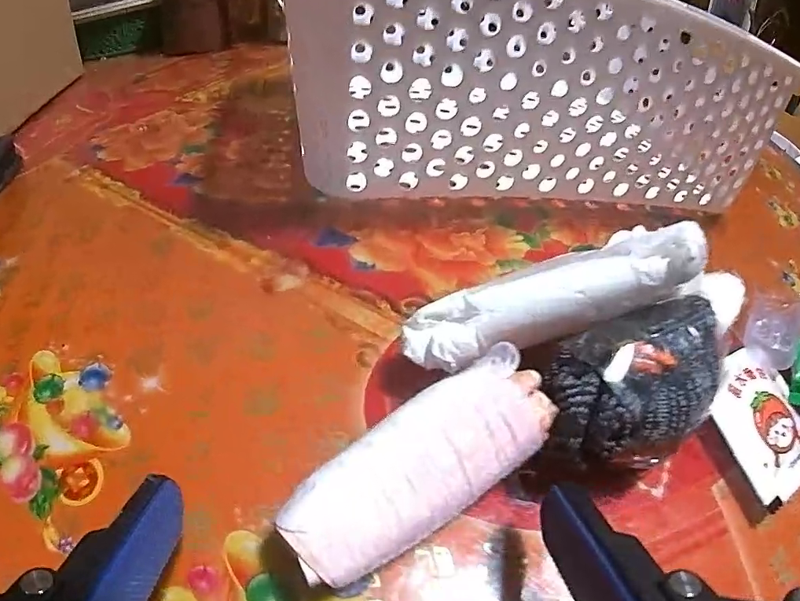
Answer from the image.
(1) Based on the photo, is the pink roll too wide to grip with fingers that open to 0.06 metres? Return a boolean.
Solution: false
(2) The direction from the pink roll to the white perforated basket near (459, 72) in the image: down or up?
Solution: up
